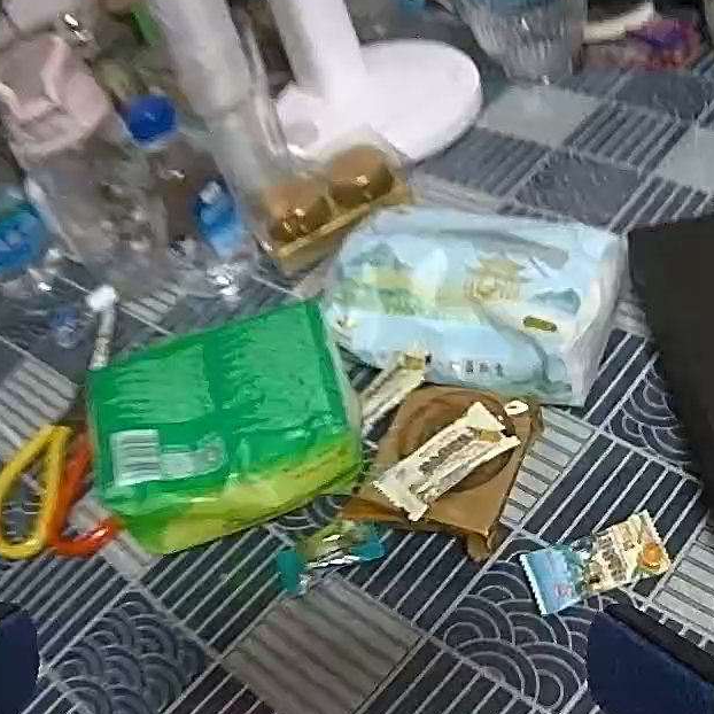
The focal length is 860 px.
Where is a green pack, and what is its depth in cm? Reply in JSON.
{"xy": [223, 410], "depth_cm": 43.8}
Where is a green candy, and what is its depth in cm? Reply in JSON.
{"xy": [332, 550], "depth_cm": 41.5}
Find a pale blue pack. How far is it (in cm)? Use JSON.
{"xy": [475, 295], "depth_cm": 43.8}
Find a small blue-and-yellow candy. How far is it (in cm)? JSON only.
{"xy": [598, 561], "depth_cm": 37.3}
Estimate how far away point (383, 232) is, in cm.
47.6
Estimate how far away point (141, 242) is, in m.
0.57
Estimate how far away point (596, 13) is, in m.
0.63
